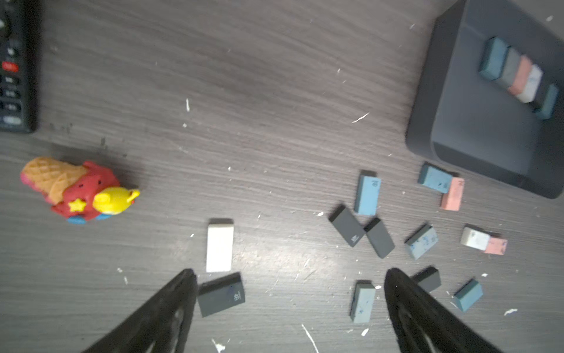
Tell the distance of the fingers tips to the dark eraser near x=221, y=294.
14.5 centimetres
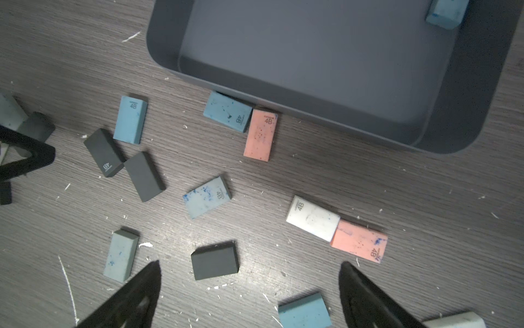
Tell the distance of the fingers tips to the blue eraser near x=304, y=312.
11.8 centimetres
